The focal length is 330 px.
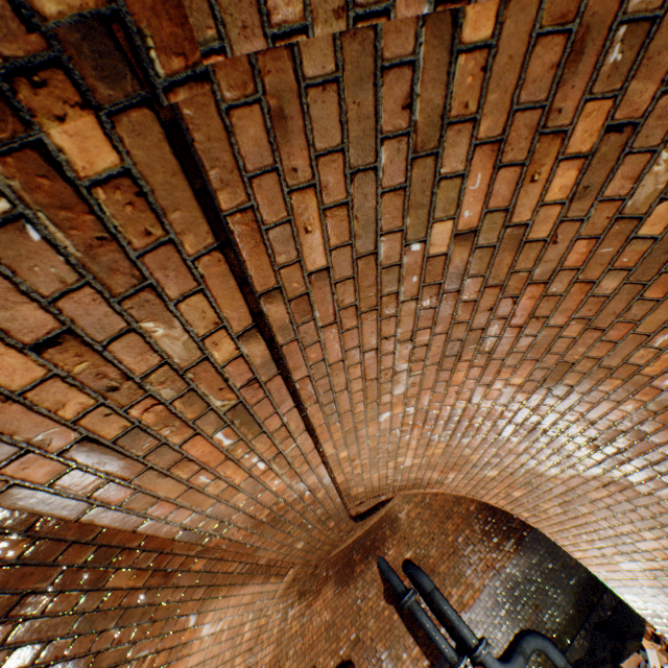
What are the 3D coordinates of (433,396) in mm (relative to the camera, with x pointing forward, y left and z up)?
(2320, -692, -431)

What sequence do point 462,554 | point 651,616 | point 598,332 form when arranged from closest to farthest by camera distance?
1. point 598,332
2. point 651,616
3. point 462,554

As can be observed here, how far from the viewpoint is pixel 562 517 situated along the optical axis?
3.70 meters

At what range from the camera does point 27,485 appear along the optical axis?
2.88 ft

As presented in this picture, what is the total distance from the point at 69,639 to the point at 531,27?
2641 millimetres

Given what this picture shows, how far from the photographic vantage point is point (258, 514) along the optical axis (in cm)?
212

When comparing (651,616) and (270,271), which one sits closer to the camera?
(270,271)

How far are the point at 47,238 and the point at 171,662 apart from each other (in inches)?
118

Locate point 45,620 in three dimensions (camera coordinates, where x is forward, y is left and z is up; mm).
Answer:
(1292, 1116, -1108)

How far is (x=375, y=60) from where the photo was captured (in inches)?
29.8

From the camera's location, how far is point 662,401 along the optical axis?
1883 mm

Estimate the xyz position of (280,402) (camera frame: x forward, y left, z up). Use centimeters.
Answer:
(146, 24, -30)

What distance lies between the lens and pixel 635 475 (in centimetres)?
251

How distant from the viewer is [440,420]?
8.82 feet

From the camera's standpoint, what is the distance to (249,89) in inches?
28.3

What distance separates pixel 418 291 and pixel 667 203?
0.85 m

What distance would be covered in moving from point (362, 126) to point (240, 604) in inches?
158

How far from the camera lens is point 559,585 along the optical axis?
7.58 m

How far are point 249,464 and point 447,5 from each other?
1.74 m

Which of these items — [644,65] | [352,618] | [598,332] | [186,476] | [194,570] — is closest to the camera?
[644,65]

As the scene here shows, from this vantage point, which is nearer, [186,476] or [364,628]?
[186,476]

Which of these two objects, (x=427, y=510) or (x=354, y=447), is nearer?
(x=354, y=447)

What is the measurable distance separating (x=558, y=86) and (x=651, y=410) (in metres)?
2.03
